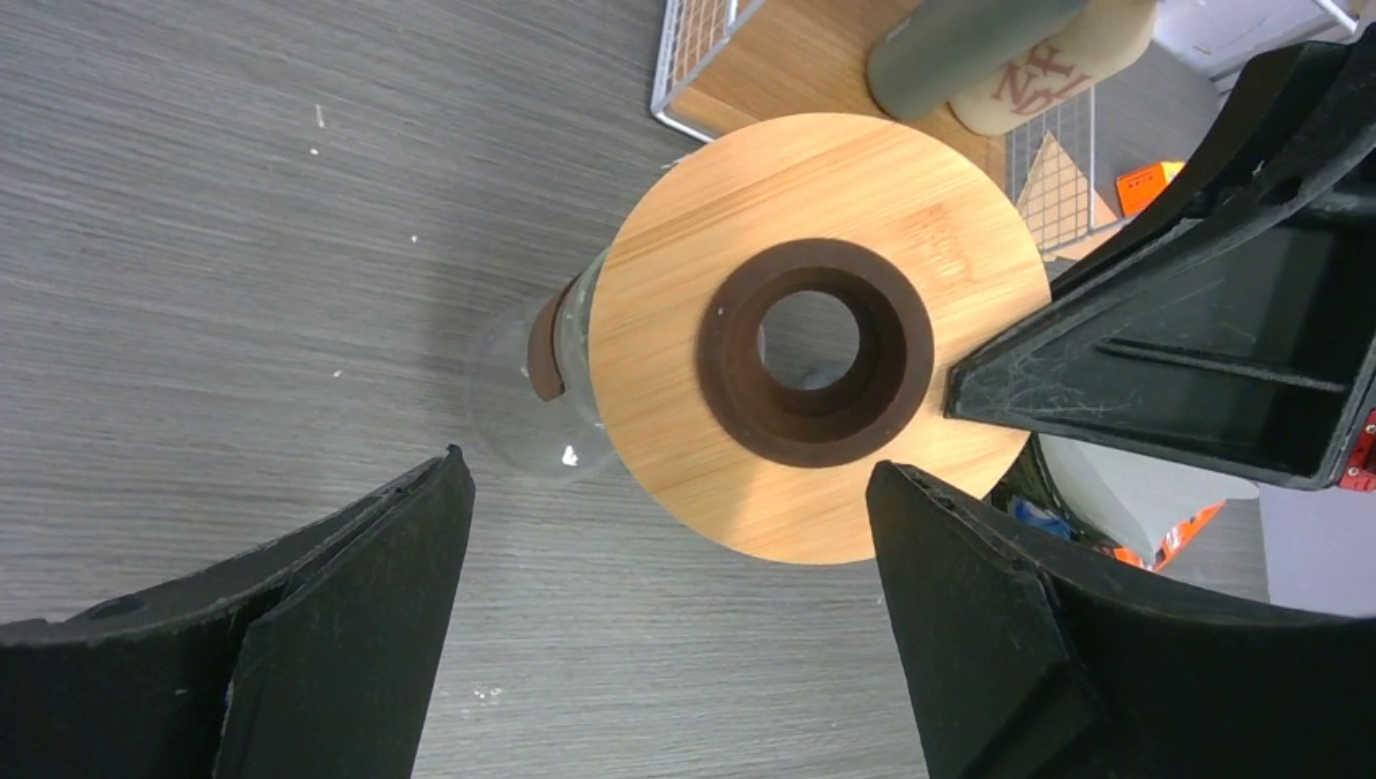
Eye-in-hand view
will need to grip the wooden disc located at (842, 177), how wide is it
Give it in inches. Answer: 3.7
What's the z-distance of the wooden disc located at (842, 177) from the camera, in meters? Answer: 0.168
